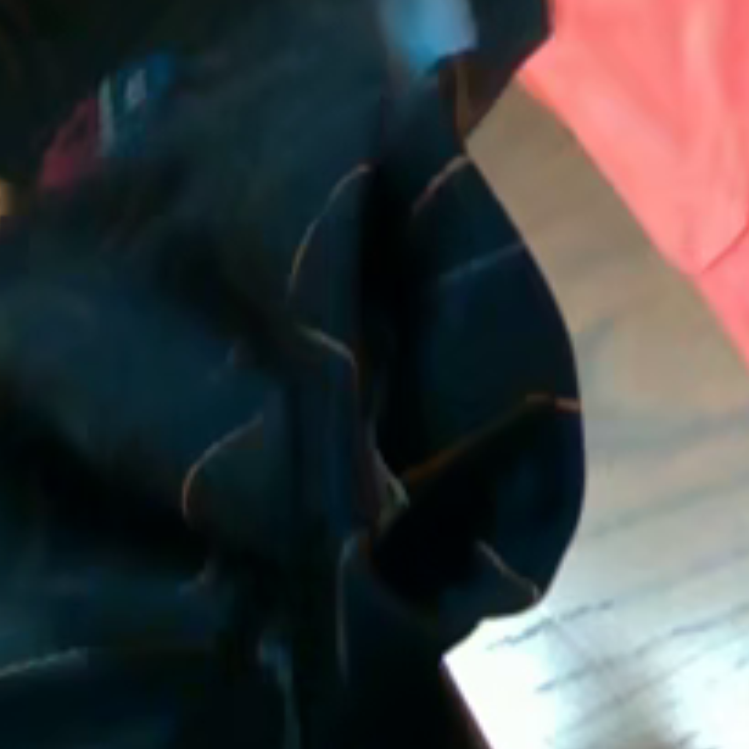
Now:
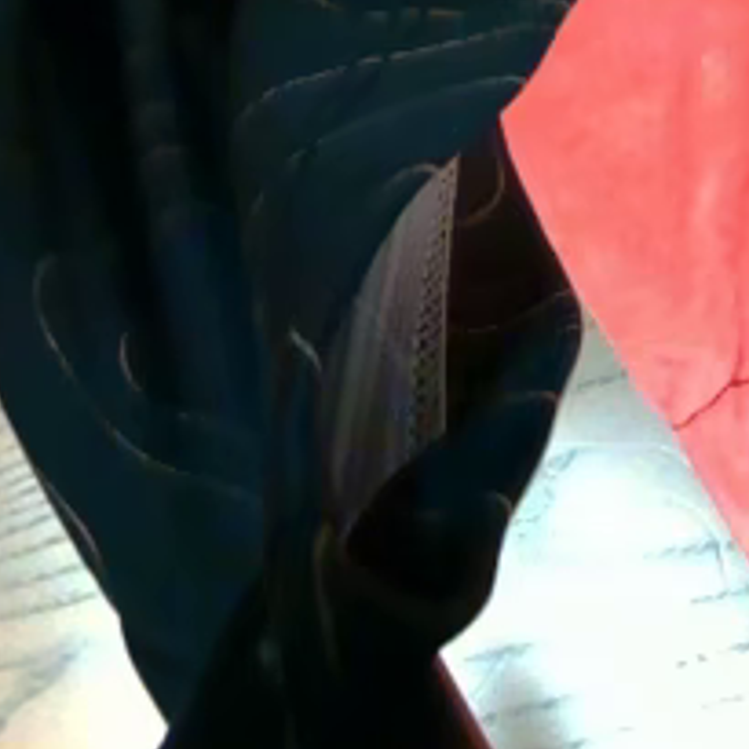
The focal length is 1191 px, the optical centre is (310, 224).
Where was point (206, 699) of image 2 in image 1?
on the gripper
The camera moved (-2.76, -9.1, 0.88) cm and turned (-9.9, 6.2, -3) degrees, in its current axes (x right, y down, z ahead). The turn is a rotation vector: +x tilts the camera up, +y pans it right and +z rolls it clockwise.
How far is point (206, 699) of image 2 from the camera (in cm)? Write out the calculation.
In image 1: it moves with the camera, so can't triangulate
Estimated depth ≈ 7.3 cm
